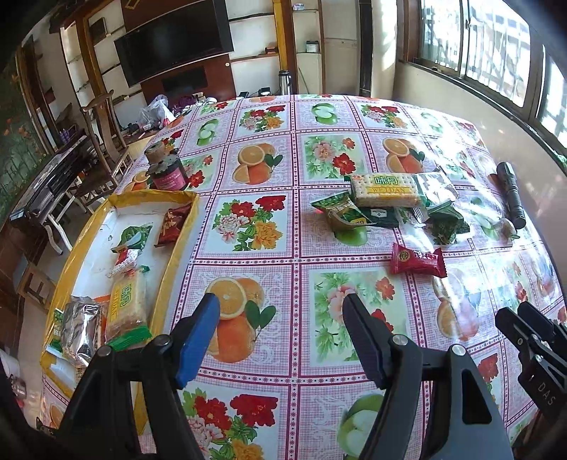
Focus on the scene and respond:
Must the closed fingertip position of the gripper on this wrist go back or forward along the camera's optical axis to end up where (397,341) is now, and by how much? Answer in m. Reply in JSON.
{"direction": "back", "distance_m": 0.062}

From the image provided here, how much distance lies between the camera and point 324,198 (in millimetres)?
282

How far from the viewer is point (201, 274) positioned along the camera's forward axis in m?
0.231

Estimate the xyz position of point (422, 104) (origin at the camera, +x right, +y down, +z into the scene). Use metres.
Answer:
(1.130, -1.082, 1.219)

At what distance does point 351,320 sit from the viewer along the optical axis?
0.310 ft

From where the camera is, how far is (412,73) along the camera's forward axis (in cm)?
117.7

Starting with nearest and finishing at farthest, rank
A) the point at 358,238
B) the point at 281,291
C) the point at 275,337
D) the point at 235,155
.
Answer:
1. the point at 275,337
2. the point at 281,291
3. the point at 358,238
4. the point at 235,155

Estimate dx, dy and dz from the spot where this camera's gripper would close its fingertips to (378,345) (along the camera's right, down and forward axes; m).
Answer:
(0.037, 0.005, -0.061)

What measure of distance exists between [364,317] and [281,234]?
174mm

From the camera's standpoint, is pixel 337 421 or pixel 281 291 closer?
pixel 337 421

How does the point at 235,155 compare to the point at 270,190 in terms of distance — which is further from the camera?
the point at 235,155

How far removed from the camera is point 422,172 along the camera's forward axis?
28.2 cm

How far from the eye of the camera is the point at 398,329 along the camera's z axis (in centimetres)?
17.1

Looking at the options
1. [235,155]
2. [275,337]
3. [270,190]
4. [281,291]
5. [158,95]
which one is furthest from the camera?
[158,95]

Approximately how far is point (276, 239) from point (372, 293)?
120 millimetres

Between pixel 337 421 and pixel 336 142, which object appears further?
pixel 336 142

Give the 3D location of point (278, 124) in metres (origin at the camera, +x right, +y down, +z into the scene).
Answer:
(-0.005, -0.213, 0.364)

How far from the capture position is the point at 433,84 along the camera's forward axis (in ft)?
3.317

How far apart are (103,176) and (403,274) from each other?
163.1 cm

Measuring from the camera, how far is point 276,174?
1.056ft

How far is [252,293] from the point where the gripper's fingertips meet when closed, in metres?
0.089

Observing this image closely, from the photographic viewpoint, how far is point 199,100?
6.079ft

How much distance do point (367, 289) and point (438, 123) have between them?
0.418 m

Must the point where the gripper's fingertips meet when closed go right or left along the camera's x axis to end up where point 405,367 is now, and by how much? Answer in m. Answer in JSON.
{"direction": "right", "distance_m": 0.042}

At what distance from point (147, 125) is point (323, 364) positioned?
2512mm

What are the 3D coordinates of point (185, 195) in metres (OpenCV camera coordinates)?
(-0.126, -0.059, 0.266)

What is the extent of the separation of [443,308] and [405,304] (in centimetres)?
4.9
